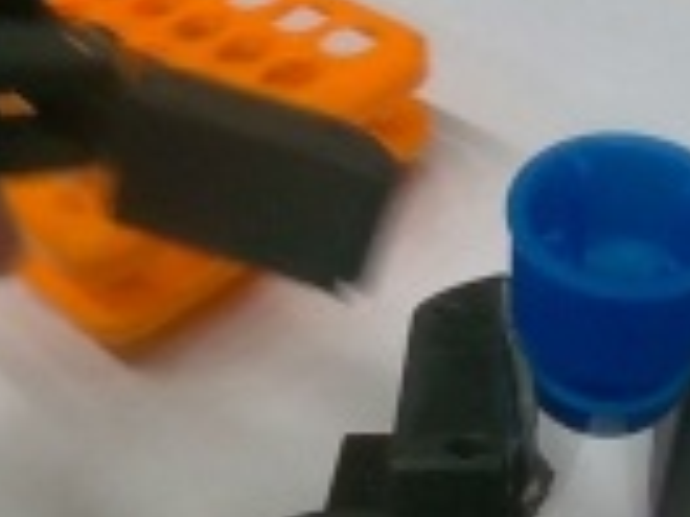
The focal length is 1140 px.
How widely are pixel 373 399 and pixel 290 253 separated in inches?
5.20

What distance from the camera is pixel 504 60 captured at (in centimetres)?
40.4

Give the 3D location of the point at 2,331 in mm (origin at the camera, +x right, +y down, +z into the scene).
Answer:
(-97, 22, 338)

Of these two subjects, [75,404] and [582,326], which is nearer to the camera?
[582,326]

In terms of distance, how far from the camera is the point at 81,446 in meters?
0.300

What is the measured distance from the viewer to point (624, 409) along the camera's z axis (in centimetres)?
7.5

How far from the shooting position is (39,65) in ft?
0.528

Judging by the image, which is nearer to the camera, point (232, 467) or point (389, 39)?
point (232, 467)

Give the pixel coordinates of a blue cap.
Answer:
(624, 284)

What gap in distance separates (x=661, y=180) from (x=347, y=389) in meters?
0.232

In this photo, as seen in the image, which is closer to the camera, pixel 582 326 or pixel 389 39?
pixel 582 326

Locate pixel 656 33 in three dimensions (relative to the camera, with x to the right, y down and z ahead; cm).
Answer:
(11.2, -8.1, 40.2)

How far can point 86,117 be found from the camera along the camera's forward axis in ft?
0.545

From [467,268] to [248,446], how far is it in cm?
8.3

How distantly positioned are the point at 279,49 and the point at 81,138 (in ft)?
0.585

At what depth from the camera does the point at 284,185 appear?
6.45 inches

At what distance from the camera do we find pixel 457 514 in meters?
0.067

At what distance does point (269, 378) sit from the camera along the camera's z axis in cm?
30.7
